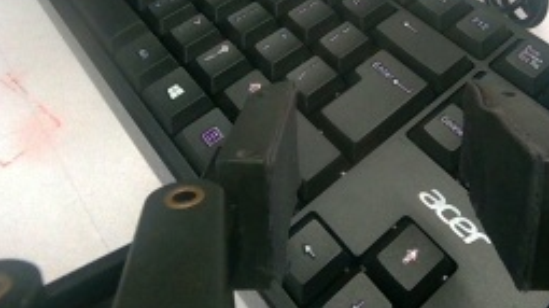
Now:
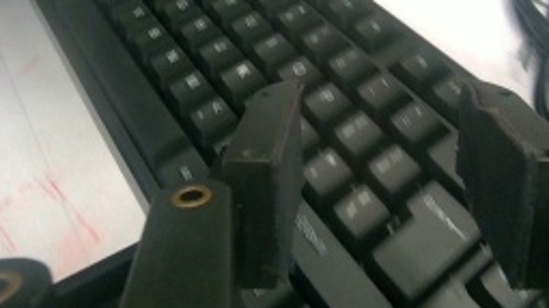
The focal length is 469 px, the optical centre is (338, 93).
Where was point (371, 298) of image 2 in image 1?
[319, 146]
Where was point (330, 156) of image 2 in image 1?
[283, 33]
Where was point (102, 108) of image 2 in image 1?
[61, 7]
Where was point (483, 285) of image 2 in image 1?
[425, 131]
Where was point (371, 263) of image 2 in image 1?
[320, 120]
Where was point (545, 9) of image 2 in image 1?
out of view
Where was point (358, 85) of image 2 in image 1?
out of view
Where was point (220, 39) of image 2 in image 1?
out of view
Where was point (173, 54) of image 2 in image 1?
out of view
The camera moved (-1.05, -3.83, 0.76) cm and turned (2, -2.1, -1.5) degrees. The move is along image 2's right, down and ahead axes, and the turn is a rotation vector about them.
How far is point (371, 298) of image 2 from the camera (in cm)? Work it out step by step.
Match in image 1: (319, 146)
Lens distortion: small
Corrected for the turn = (319, 146) rotated by (-2, 2.1, 1.5) degrees = (335, 162)
Disparity in y = 162 - 298 = -136 px
Pixels from centre = 162 - 93 = 69 px
Depth = (focal length * move down - pixels from centre * move ahead) / disparity = (469 * (-3.83) - 69 * 0.76) / (-136) = (-1796.27 - 52.44) / (-136) = -1848.71 / (-136) = 13.6 cm
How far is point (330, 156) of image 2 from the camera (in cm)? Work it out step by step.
Match in image 1: (283, 33)
Lens distortion: small
Corrected for the turn = (283, 33) rotated by (-2, 2.1, 1.5) degrees = (302, 49)
Disparity in y = 49 - 156 = -107 px
Pixels from centre = 49 - 93 = -44 px
Depth = (focal length * move down - pixels from centre * move ahead) / disparity = (469 * (-3.83) - (-44) * 0.76) / (-107) = (-1796.27 - (-33.44)) / (-107) = -1762.83 / (-107) = 16.5 cm
